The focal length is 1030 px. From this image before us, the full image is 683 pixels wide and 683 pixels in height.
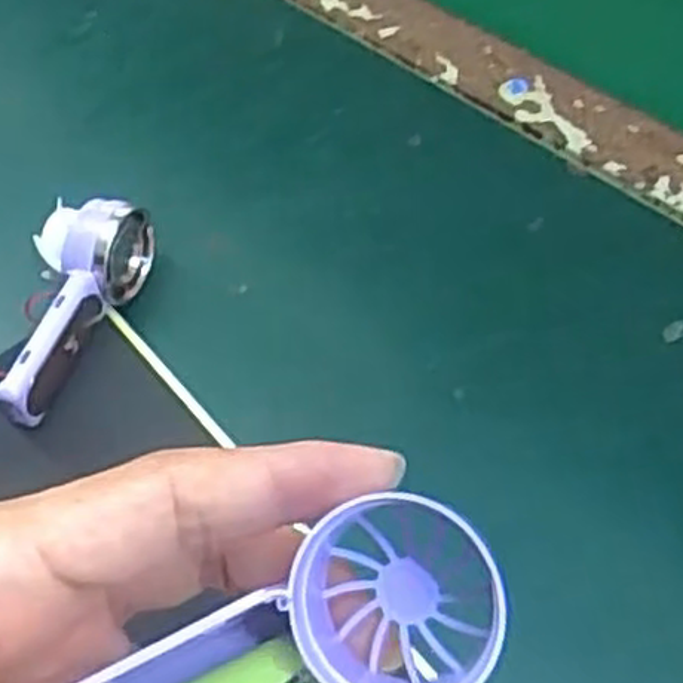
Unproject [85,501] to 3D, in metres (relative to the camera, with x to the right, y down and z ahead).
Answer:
(-0.050, 0.031, 0.203)

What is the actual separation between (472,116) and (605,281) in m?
0.102

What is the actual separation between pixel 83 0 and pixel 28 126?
88 mm

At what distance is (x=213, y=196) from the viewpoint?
17.38 inches

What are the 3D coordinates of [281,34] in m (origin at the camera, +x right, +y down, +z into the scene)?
(-0.029, -0.149, 0.486)

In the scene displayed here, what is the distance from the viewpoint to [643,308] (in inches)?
16.40

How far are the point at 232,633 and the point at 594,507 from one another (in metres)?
0.185

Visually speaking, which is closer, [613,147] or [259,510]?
[259,510]

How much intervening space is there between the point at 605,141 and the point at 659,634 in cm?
20.9

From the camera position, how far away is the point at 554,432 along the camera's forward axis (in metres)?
0.390

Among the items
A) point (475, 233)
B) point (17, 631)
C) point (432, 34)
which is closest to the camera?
point (17, 631)

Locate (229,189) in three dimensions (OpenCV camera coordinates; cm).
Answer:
(-4.9, -6.7, 44.4)

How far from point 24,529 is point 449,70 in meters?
0.343

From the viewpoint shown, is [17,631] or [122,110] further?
[122,110]

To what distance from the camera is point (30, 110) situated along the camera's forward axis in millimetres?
464

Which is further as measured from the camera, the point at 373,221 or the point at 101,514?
the point at 373,221

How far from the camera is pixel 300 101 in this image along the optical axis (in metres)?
0.466

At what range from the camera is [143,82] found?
47.1 centimetres

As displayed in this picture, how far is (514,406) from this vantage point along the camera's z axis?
39.5 centimetres

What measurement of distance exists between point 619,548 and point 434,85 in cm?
22.4

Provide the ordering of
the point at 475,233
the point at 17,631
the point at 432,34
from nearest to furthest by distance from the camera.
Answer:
the point at 17,631
the point at 475,233
the point at 432,34

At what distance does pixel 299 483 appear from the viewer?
21.8 cm

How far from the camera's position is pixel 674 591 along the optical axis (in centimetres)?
36.3
